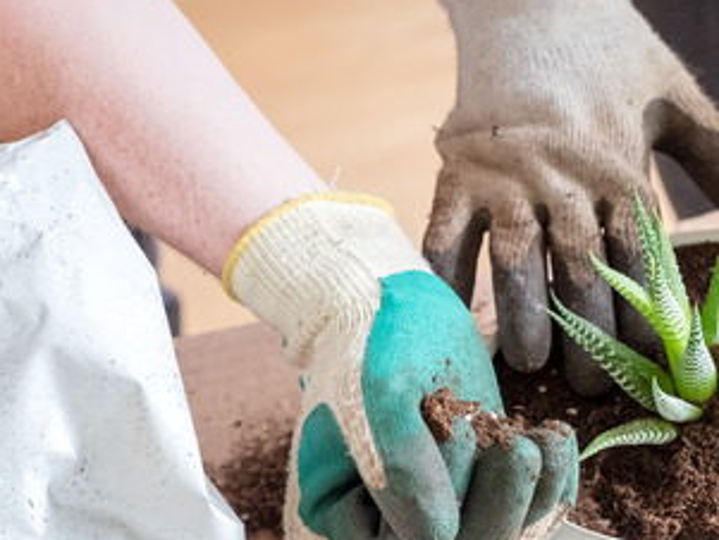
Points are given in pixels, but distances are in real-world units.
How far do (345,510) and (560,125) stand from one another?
0.28 meters

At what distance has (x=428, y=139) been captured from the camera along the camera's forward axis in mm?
2160

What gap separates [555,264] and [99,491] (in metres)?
0.29

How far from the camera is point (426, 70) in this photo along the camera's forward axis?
2279 millimetres

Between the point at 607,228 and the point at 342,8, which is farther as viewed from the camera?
the point at 342,8

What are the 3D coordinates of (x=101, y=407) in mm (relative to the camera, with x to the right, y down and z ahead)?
(-103, 55, 607)

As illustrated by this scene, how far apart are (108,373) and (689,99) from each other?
16.3 inches

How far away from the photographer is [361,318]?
69cm

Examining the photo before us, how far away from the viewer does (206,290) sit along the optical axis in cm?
211

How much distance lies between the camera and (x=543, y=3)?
865 millimetres

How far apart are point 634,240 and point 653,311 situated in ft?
0.44

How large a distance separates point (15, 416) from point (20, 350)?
3 centimetres

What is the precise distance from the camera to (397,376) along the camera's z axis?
0.65 m

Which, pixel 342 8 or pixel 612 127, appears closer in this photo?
pixel 612 127

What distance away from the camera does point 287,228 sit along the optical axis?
0.73 metres

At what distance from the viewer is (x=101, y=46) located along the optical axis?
74 cm

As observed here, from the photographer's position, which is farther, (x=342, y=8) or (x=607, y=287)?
(x=342, y=8)

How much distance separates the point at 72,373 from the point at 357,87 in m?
1.72

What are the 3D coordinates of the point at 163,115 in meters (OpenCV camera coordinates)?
(-0.10, -0.08, 0.74)

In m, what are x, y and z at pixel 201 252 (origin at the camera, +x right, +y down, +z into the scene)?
(-0.08, -0.01, 0.75)

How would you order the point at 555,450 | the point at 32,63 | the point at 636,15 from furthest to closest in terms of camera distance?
the point at 636,15
the point at 32,63
the point at 555,450

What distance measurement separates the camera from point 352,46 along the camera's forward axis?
2.36 metres

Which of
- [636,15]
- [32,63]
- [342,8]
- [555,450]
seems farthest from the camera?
[342,8]
